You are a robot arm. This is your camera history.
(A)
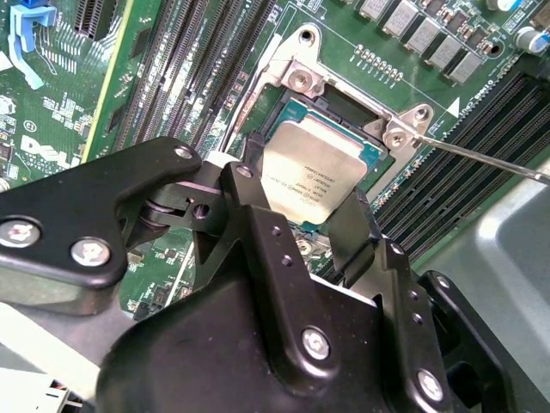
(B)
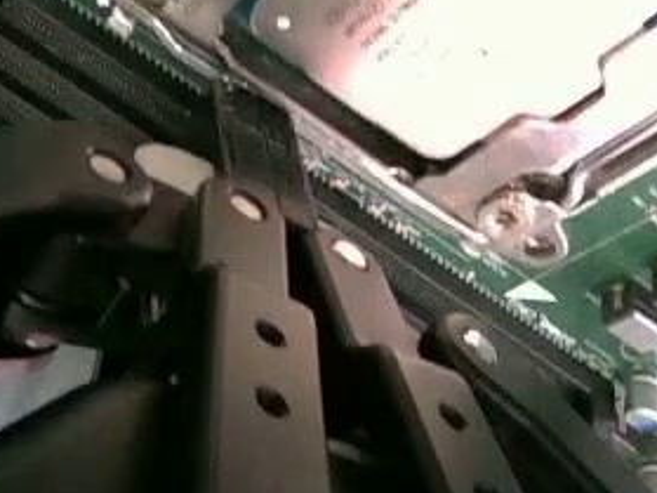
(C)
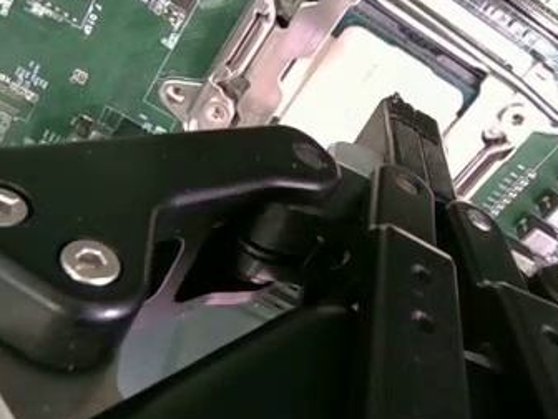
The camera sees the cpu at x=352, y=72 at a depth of seventeen centimetres.
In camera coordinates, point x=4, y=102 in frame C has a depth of twenty centimetres.
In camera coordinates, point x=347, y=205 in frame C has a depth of twelve centimetres.
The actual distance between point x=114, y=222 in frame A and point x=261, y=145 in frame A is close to seven centimetres.
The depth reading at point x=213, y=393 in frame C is seven centimetres.
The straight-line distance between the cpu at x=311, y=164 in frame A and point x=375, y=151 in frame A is three centimetres.
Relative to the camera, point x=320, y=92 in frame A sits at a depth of thirteen centimetres.
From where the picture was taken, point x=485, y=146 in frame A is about fourteen centimetres away.
